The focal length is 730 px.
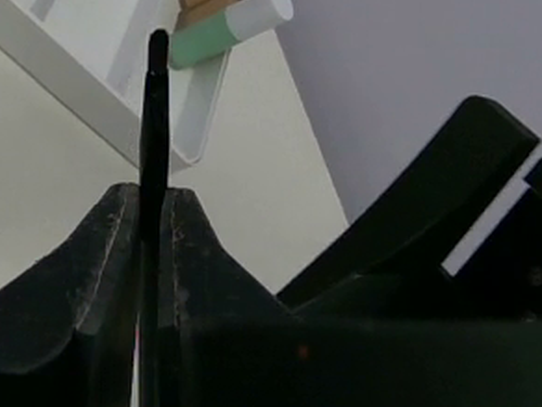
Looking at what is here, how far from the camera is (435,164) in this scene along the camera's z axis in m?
0.205

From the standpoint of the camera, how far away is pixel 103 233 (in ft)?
0.373

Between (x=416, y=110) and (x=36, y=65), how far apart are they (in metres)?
0.454

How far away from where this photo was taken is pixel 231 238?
631mm

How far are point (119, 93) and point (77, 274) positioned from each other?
0.414 meters

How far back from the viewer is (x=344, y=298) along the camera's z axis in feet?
0.644

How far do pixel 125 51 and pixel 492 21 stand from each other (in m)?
0.383

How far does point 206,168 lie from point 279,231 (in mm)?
109

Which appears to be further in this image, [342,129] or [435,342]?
[342,129]

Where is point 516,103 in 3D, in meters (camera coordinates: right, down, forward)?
(0.244, -0.102, 0.752)

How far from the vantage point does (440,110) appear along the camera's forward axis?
788 millimetres

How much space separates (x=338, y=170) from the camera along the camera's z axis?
0.864m

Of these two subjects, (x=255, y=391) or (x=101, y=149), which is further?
(x=101, y=149)

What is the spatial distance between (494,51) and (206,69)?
1.006 ft

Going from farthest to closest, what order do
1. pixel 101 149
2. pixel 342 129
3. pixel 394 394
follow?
pixel 342 129 > pixel 101 149 > pixel 394 394

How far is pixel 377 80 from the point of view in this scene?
0.810 metres

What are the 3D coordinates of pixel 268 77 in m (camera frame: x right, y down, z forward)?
(-0.003, -0.130, 0.747)

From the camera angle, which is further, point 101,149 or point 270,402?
point 101,149

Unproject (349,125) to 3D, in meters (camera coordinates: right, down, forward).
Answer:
(0.088, -0.090, 0.840)

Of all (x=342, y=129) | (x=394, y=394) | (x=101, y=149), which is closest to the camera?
(x=394, y=394)

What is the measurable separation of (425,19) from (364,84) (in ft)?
0.322

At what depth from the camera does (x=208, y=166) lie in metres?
0.629

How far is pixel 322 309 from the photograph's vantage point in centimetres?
19.3
